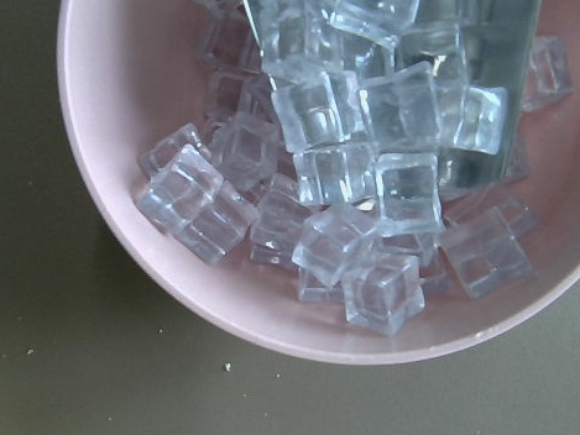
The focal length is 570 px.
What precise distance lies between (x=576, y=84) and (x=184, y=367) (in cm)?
21.4

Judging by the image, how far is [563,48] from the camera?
0.773 feet

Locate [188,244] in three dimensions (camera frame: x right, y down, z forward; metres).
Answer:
(-0.039, 0.010, 0.219)

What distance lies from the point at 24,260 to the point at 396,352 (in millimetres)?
191

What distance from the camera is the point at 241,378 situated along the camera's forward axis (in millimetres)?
283

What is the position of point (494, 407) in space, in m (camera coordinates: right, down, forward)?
(0.102, 0.096, 0.290)

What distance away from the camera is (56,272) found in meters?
0.278

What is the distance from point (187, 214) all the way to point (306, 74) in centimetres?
6.6

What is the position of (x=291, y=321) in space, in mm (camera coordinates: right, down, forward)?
(0, 39, 211)

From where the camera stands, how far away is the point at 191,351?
0.924 ft

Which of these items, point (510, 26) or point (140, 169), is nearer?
point (510, 26)

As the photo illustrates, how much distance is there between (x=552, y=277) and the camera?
0.197 m

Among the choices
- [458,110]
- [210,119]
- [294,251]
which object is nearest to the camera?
[458,110]

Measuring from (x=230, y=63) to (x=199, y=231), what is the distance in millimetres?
83

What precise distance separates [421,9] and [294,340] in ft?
0.395

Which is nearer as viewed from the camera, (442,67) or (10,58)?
(442,67)

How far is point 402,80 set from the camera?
0.195 meters

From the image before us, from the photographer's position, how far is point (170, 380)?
28.1cm

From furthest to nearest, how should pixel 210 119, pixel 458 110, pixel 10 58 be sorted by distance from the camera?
pixel 10 58 → pixel 210 119 → pixel 458 110

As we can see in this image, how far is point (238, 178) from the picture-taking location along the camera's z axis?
23.0 centimetres

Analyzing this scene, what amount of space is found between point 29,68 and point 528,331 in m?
0.282

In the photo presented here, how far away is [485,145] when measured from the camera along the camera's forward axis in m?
0.199
